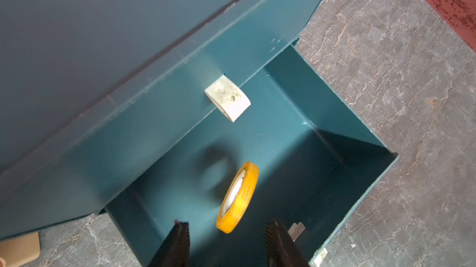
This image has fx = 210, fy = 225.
Prompt: In which lateral direction, left or right, does the drawer at <321, 158> sit relative to the gripper?
Response: right

Prompt: Measured only along the gripper's pointing direction, how far away from the fingertips is the drawer at <321, 158>?
Response: 0.11 meters

